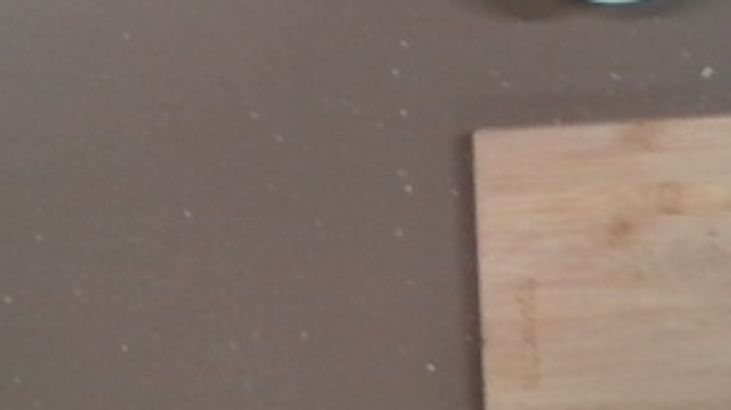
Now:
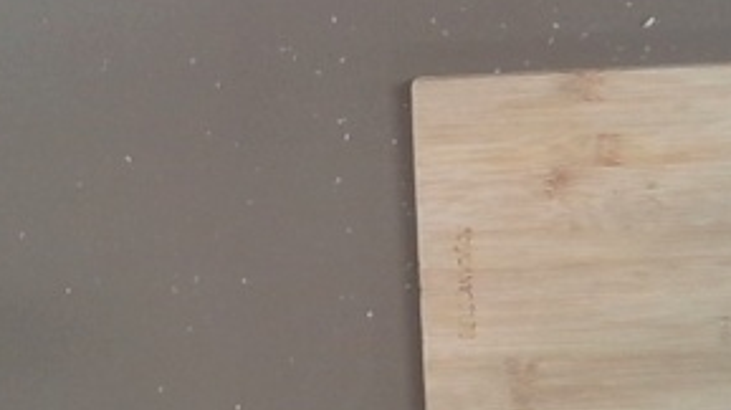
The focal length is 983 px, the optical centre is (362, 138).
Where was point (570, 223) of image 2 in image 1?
[632, 272]
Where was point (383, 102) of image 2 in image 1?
[444, 154]
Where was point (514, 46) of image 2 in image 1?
[574, 97]
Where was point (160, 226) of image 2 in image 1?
[219, 281]
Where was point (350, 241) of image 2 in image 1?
[411, 294]
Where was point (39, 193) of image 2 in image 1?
[96, 249]
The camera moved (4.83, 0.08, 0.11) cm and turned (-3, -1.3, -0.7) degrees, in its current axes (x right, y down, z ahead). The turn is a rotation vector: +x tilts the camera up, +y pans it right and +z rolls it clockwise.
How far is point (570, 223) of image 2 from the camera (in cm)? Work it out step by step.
In image 1: (632, 272)
Lens distortion: small
Without the rotation = (632, 272) rotated by (3, 1.3, 0.7) degrees = (653, 224)
Parallax in x = 653 − 570 = 83 px
Pixels from centre = 653 − 362 = 291 px
Depth = (focal length × move right − pixels from centre × move ahead) ÷ parallax = (983 × 4.83 − 291 × 0.11) ÷ 83 = (4747.89 − 32.01) ÷ 83 = 4715.88 ÷ 83 = 56.8 cm
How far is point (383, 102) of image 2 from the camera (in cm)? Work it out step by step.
In image 1: (444, 154)
Lens distortion: small
Without the rotation = (444, 154) rotated by (3, 1.3, 0.7) degrees = (467, 104)
Parallax in x = 467 − 383 = 84 px
Pixels from centre = 467 − 362 = 105 px
Depth = (focal length × move right − pixels from centre × move ahead) ÷ parallax = (983 × 4.83 − 105 × 0.11) ÷ 84 = (4747.89 − 11.55) ÷ 84 = 4736.34 ÷ 84 = 56.4 cm
